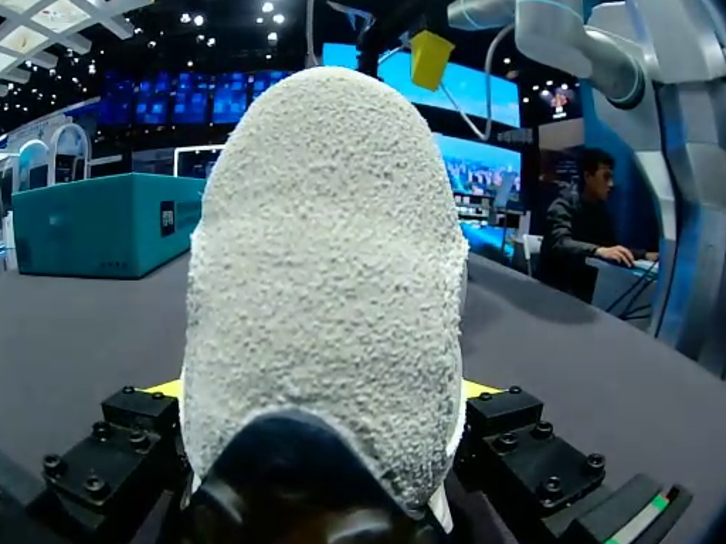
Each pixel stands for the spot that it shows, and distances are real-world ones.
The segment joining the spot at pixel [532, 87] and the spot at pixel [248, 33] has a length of 4.91 m.
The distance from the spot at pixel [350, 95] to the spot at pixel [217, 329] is 0.06 m.
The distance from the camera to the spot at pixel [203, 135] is 4.23 m.
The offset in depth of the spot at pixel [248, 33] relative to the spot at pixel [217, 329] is 3.55 m.
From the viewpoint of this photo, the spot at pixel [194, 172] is 4.48 m away.
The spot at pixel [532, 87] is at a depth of 3.81 m.
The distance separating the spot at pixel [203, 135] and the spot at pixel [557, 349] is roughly 5.49 m.
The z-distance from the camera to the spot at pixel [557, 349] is 0.22 m.
